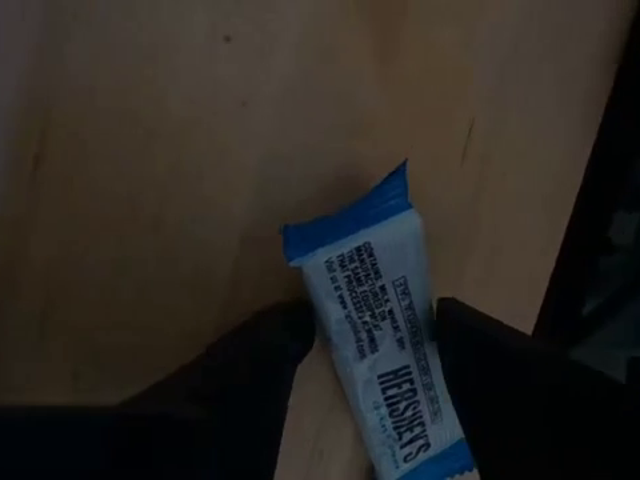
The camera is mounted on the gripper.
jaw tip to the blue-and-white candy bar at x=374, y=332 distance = 15 mm
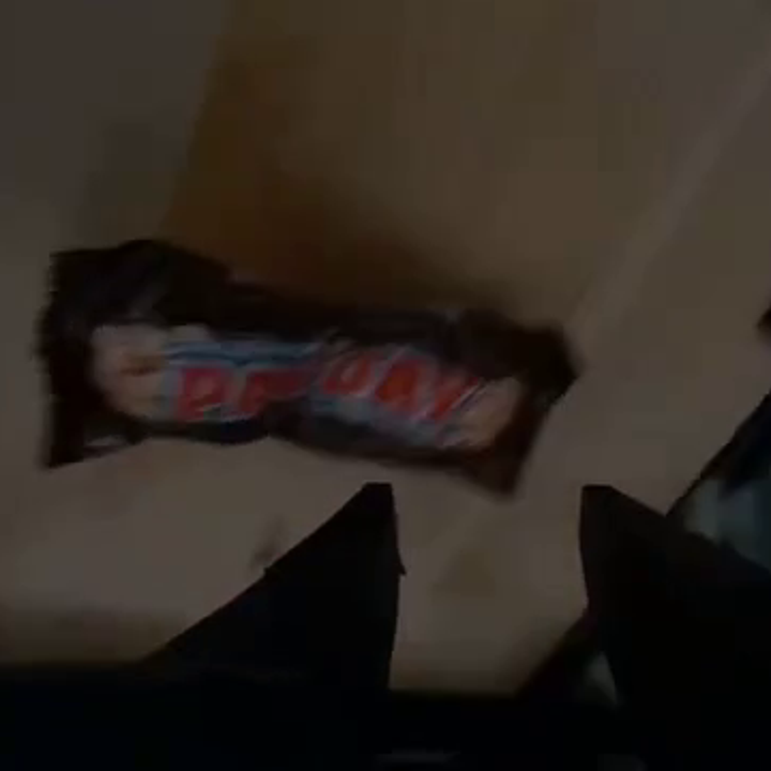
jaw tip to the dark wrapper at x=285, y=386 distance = 48 mm
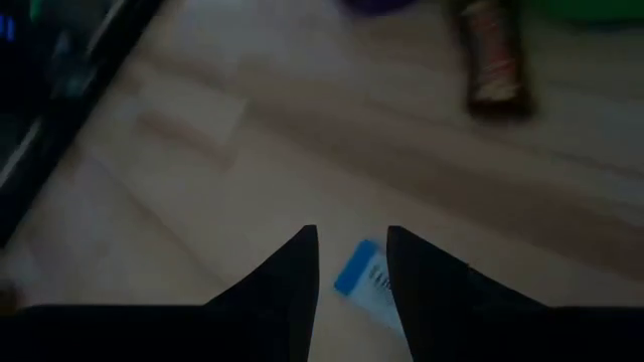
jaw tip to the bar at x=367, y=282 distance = 87 mm
